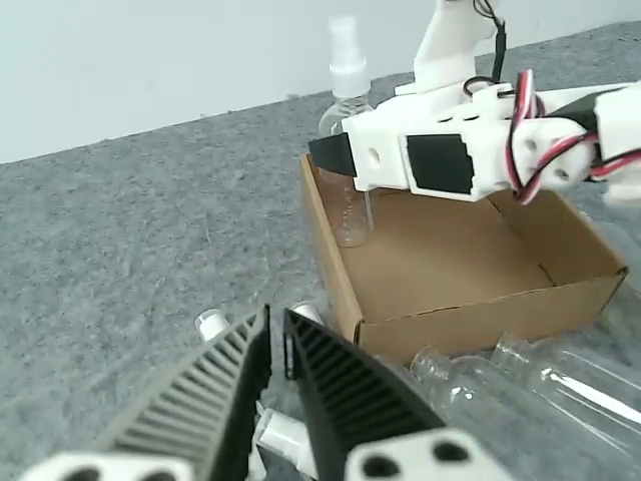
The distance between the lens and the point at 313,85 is 0.56 m.
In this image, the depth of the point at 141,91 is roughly 0.50 m.
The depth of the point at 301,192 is 0.38 m.
